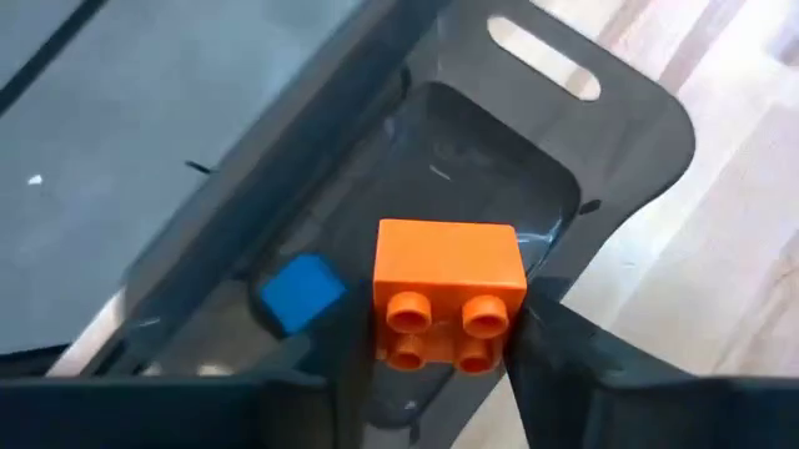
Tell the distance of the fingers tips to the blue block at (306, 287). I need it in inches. 3.8 inches.
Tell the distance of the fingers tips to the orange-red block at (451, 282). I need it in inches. 1.2 inches.
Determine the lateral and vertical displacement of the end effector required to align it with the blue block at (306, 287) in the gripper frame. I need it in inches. Left: 2.2 inches / down: 1.4 inches.
